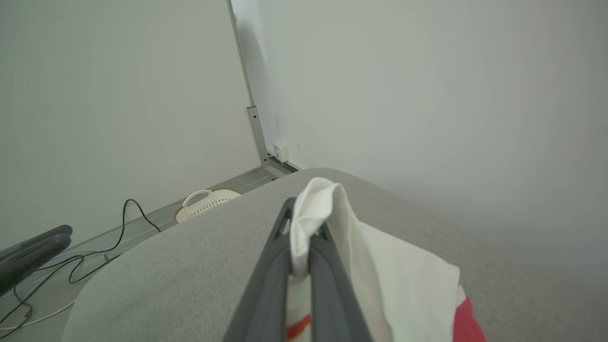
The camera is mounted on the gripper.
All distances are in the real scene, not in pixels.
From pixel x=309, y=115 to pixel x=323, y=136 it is 4 in.
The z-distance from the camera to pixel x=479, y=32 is 15 in.
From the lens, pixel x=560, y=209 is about 15 in away.
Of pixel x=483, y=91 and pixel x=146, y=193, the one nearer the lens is pixel x=483, y=91.
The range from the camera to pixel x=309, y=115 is 35 in.
